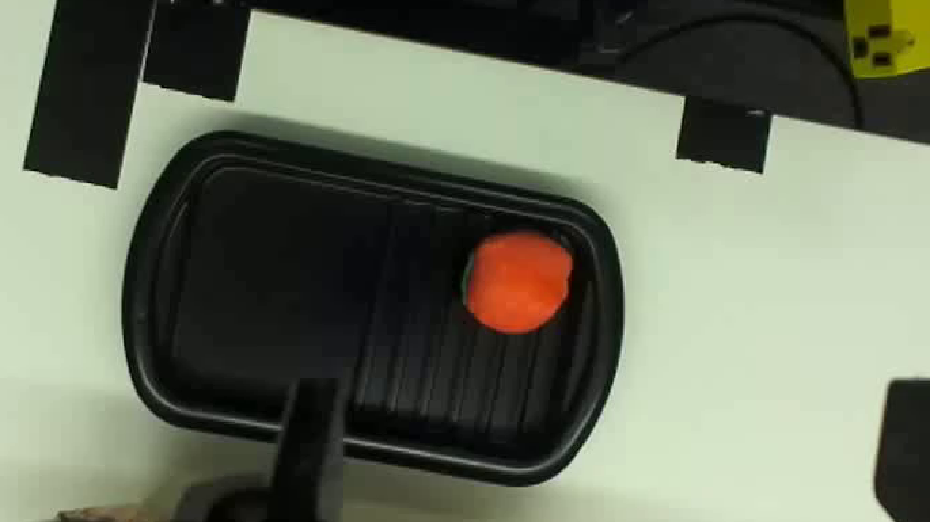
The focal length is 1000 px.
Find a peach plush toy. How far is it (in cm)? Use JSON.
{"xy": [519, 282], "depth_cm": 48.8}
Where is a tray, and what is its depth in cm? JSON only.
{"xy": [273, 282], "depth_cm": 53.8}
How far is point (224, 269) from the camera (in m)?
0.537
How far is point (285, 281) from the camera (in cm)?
53.8
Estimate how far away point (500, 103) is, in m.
0.537
